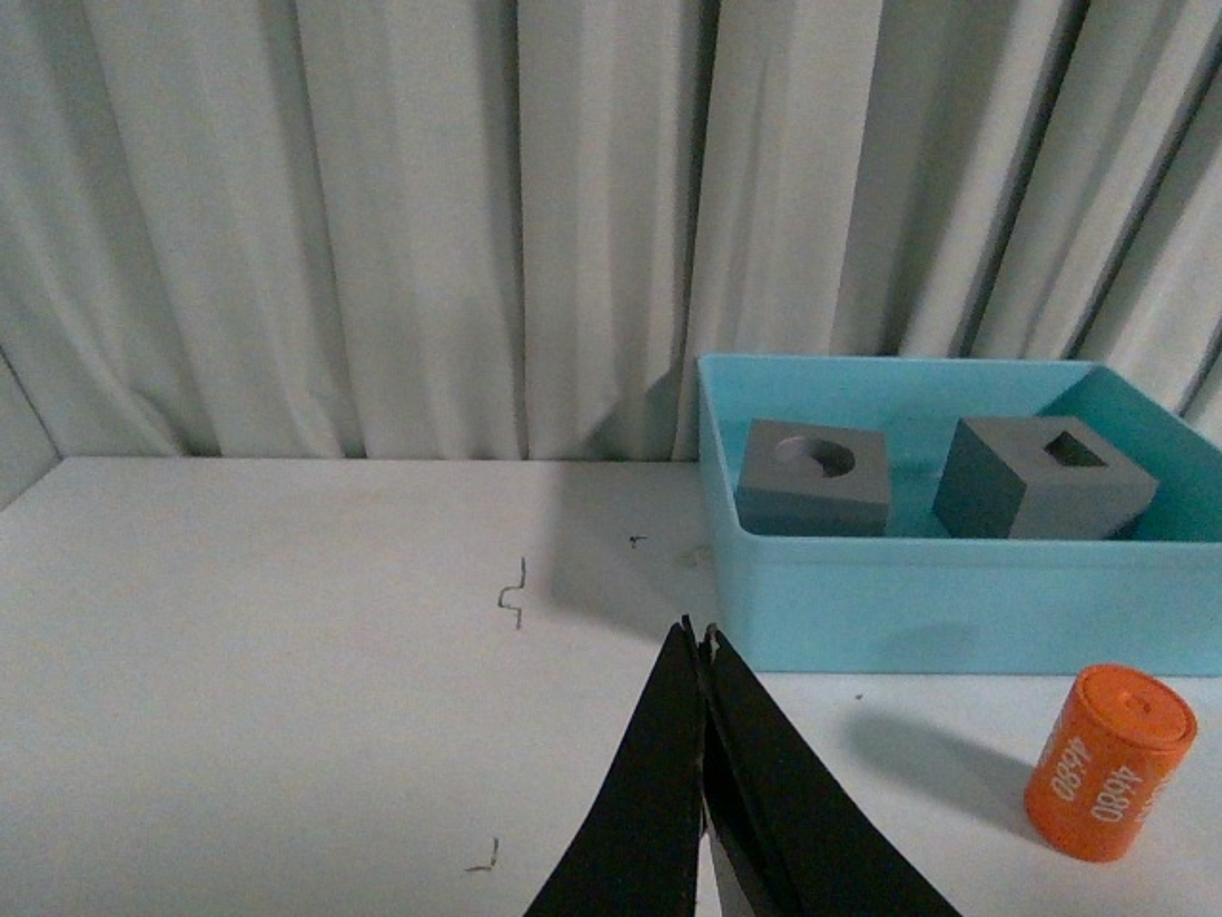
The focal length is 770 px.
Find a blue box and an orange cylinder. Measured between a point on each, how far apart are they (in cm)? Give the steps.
Blue box: pixel (957, 610), depth ≈ 41.0 cm
Orange cylinder: pixel (1121, 736), depth ≈ 31.0 cm
Gap in the image plane ≈ 4.0 cm
Depth gap = 41.0 - 31.0 = 10.0 cm
Total distance = √(gap in the image plane² + depth gap²) = √(4.0² + 10.0²) = 10.8 cm
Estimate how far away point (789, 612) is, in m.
0.412
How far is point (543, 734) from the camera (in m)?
0.408
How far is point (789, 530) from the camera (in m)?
0.464
